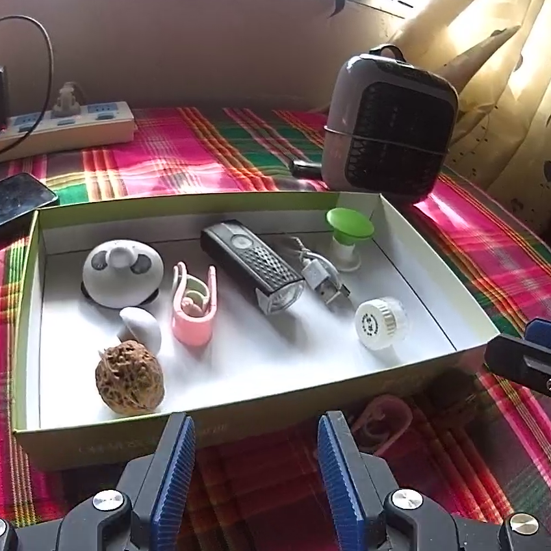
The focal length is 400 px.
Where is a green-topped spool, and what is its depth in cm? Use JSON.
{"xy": [349, 234], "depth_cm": 24.2}
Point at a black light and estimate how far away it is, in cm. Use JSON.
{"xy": [251, 266], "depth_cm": 21.6}
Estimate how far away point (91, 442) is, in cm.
13.1
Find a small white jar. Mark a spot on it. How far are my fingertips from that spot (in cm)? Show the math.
Where the fingertips would meet: at (253, 426), depth ≈ 13.1 cm
Small white jar: at (377, 322), depth ≈ 20.5 cm
Forward = object depth - fingertip depth = 20.5 - 13.1 = 7.4 cm
Right of the fingertips ≈ 6.5 cm
Down from the fingertips ≈ -3.4 cm
Straight-line distance = sqrt(forward^2 + right^2 + down^2) = sqrt(7.4^2 + 6.5^2 + (-3.4)^2) = 10.4 cm
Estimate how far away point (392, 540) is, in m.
0.069
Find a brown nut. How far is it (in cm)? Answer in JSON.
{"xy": [129, 378], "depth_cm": 15.2}
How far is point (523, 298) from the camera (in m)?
0.293
